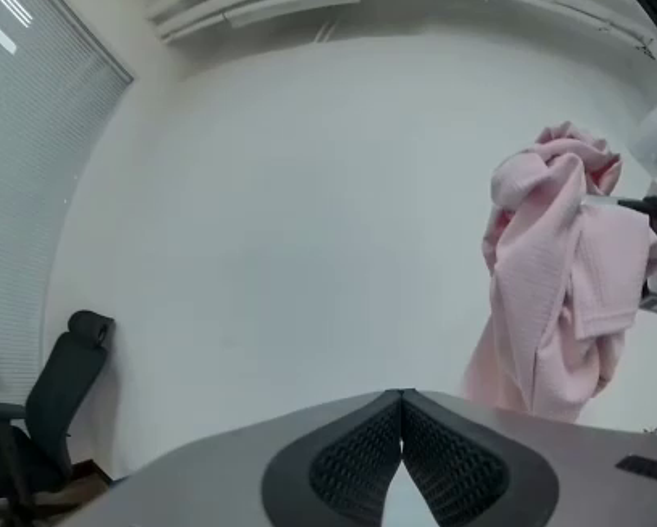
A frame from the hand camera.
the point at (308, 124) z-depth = 97 cm
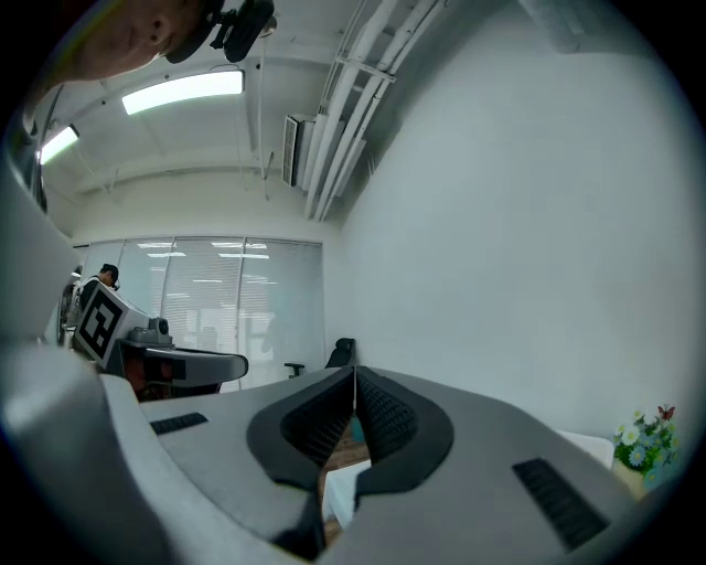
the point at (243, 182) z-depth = 213 cm
